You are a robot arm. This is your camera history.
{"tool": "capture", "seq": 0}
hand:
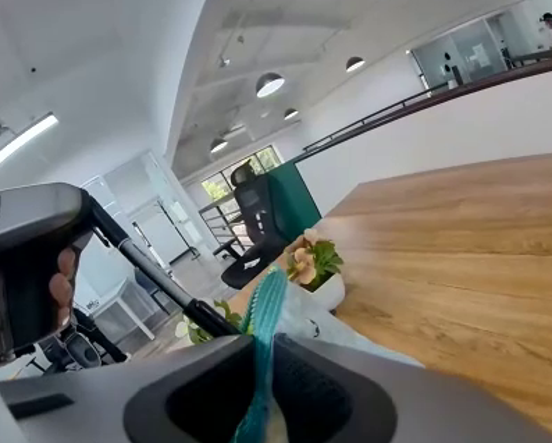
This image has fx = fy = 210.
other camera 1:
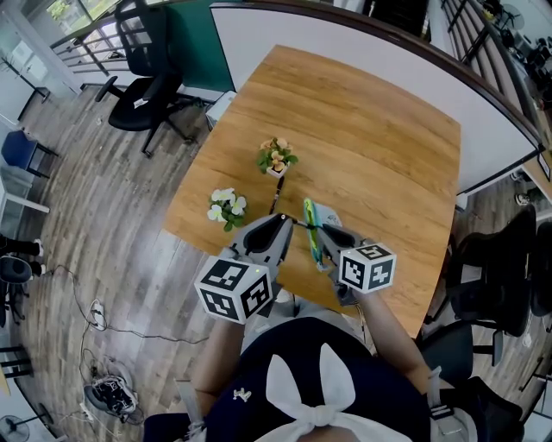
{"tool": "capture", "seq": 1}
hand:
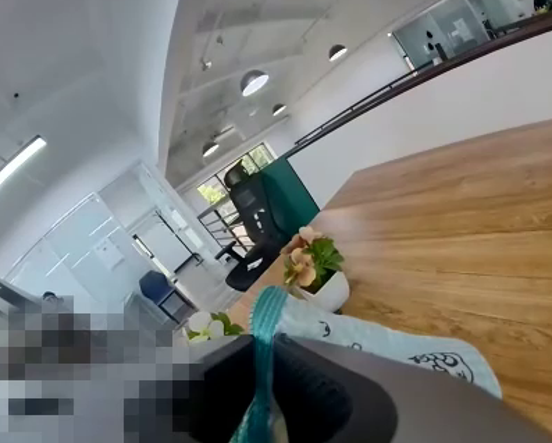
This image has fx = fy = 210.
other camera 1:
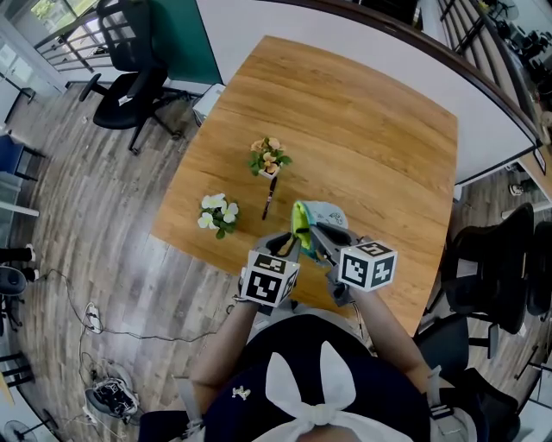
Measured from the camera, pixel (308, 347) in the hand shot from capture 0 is nine centimetres away.
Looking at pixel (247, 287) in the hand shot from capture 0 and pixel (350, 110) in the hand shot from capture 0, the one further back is pixel (350, 110) in the hand shot from capture 0.
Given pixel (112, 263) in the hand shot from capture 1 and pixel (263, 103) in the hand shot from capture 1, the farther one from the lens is pixel (263, 103) in the hand shot from capture 1.
